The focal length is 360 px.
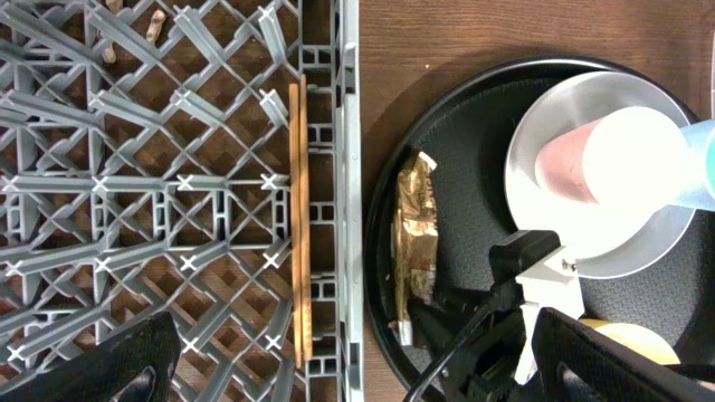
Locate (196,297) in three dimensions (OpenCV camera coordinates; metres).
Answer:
(-0.144, 0.085, 0.320)

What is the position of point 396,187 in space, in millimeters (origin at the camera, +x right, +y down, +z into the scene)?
(33, -13, 320)

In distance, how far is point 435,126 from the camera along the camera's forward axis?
1.088 feet

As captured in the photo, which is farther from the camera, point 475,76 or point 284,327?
point 475,76

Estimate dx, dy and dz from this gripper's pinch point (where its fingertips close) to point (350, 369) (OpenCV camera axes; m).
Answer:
(-0.004, 0.077, 0.143)

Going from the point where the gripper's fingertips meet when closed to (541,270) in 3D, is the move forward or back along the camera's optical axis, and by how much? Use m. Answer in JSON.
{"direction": "forward", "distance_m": 0.106}

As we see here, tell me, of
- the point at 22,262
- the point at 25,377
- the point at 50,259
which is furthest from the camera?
the point at 25,377

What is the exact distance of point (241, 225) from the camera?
31.0 cm

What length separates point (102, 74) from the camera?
301 mm

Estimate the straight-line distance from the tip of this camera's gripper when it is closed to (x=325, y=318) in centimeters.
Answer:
23.6

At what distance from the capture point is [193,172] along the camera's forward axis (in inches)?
12.26

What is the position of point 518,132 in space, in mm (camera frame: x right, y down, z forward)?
(144, -62, 322)

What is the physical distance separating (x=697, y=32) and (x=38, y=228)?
63.4cm

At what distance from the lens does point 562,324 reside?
8.4 cm

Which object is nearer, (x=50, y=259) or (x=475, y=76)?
(x=50, y=259)

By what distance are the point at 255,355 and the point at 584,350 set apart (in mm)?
307

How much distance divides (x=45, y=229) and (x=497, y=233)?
0.392 metres

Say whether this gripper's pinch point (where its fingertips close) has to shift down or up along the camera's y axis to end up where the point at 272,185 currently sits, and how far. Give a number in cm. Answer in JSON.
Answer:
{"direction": "up", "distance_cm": 4.7}

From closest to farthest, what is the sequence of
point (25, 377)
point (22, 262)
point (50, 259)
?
point (22, 262) → point (50, 259) → point (25, 377)

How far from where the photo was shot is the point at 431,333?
0.890 feet

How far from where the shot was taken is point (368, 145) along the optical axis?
1.085ft

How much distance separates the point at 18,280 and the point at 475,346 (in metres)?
0.365

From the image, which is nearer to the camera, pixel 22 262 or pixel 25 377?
pixel 22 262

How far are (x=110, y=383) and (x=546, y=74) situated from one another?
377mm

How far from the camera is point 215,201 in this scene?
1.002 ft

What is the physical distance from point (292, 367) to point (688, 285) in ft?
1.285

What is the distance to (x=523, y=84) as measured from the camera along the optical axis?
0.337m
